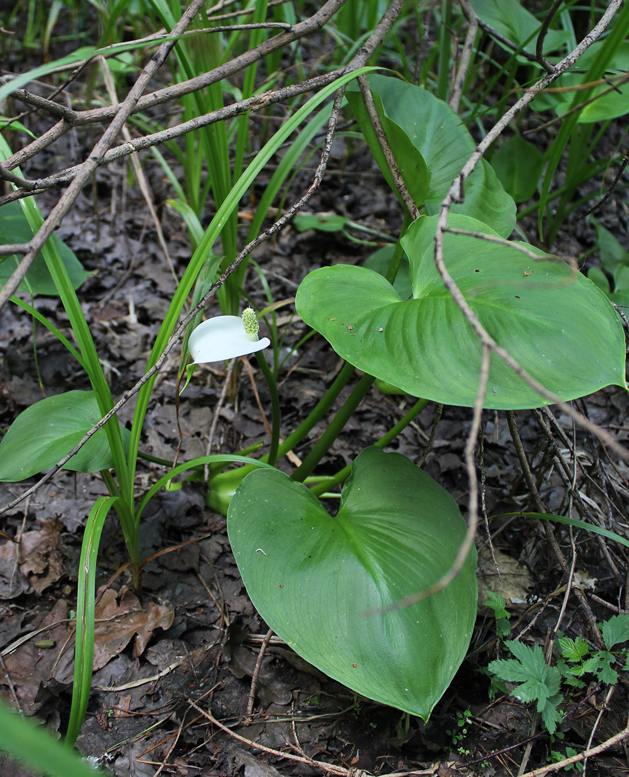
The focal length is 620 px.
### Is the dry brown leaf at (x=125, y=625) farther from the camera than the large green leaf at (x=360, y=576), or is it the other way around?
dry brown leaf

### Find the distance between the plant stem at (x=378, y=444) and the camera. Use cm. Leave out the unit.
31

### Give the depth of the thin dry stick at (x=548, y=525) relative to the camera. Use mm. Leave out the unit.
295

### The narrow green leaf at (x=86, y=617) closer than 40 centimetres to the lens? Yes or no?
yes

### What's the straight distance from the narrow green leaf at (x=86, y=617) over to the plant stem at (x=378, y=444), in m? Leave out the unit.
0.15

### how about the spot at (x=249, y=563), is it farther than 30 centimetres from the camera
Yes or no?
no

